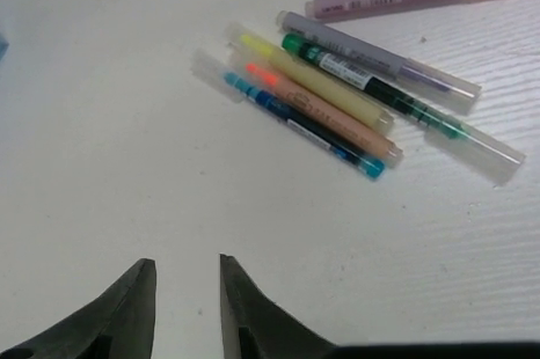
- Looking at the gripper, is the yellow highlighter @ (323,86) off to its left or its right?
= right
- Along the approach axis only, how far from the fingertips to the yellow highlighter @ (323,86) in metres? Number only.
= 0.134
